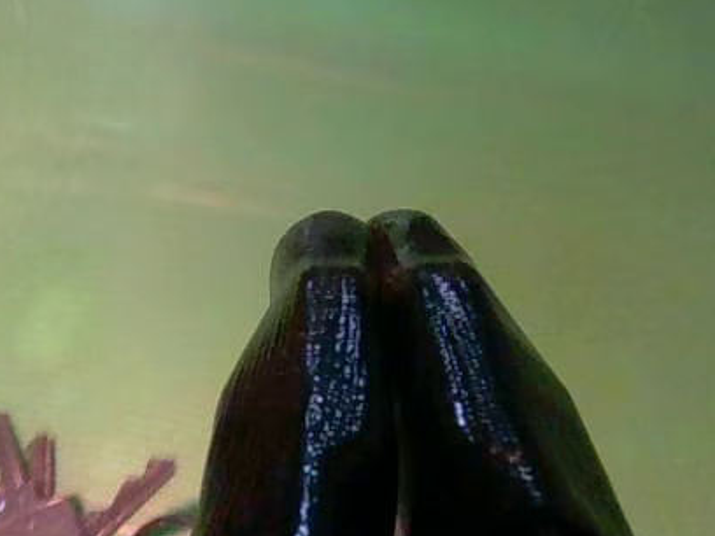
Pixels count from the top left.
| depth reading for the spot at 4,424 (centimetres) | 16.2 |
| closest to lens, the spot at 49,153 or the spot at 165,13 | spot at 49,153 |
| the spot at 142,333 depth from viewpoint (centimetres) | 17.8 |
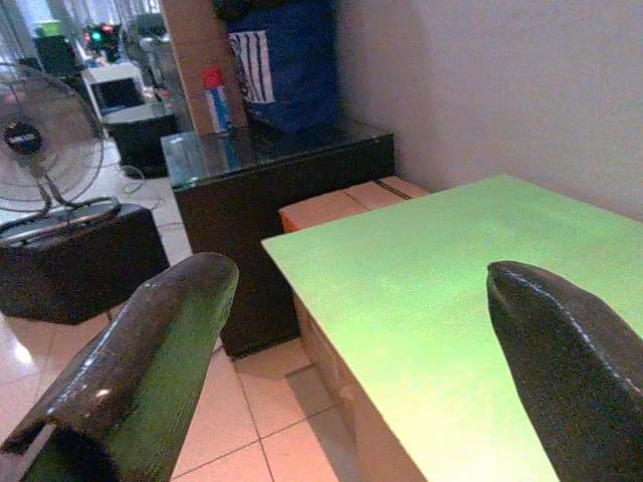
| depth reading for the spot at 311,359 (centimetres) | 106.1 |
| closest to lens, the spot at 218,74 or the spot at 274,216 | spot at 274,216 |
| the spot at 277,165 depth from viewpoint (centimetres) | 87.9 |
